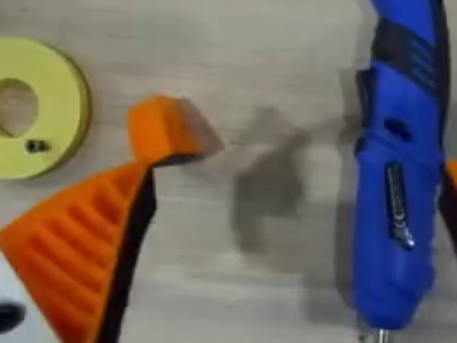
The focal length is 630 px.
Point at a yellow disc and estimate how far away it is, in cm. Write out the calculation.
Position in the image: (6, 156)
Opposite edges: (15, 38), (15, 177)
Apparent size = 177 - 38 = 139 px
Real size ≈ 8.6 cm
Distance from the camera = focal length · real size / apparent size = 630 · 8.6 / 139 = 39.0 cm
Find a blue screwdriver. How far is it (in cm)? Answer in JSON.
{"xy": [405, 77], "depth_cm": 36.4}
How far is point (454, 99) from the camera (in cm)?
40.1
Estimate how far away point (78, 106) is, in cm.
39.3
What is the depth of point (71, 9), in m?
0.410
